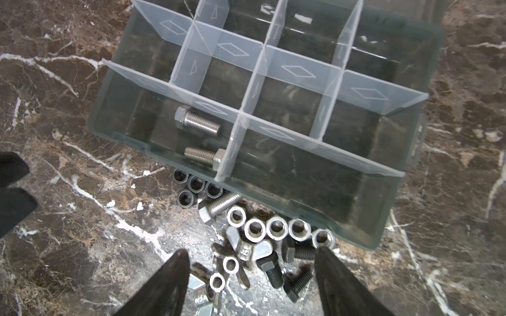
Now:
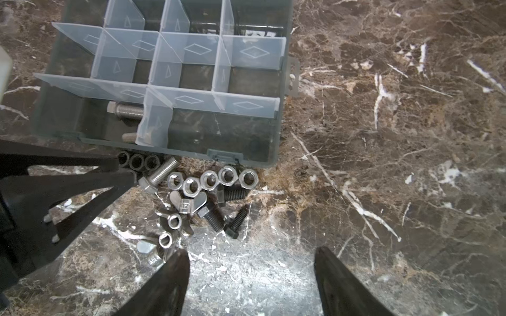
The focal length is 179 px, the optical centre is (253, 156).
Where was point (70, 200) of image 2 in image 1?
[114, 202]
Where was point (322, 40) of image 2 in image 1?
[443, 90]
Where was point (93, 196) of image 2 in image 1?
[139, 204]
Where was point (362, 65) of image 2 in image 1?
[488, 134]
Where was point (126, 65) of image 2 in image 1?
[202, 65]
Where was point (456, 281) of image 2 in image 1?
out of view
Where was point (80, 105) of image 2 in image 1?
[139, 97]
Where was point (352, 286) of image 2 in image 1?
on the gripper
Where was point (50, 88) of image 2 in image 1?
[115, 78]
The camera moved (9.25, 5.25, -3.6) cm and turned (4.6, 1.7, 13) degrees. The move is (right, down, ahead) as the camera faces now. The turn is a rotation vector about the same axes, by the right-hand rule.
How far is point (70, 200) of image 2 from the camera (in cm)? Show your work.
Same point in image 1: (114, 202)
Lens distortion: small
Without the rotation = (114, 202) rotated by (-4.6, -1.7, -13) degrees = (117, 252)
Parallax in y = 252 − 200 = 52 px
Pixels from centre = 252 − 156 = 96 px
Depth = (focal length × move down − pixels from centre × move ahead) / parallax = (179 × 5.25 − 96 × (-3.6)) / 52 = (939.75 − (-345.6)) / 52 = 1285.35 / 52 = 24.7 cm
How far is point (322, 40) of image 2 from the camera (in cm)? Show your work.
Same point in image 1: (443, 90)
Lens distortion: small, but non-square pixels can throw off triangulation
Depth by eye ≈ 24.9 cm
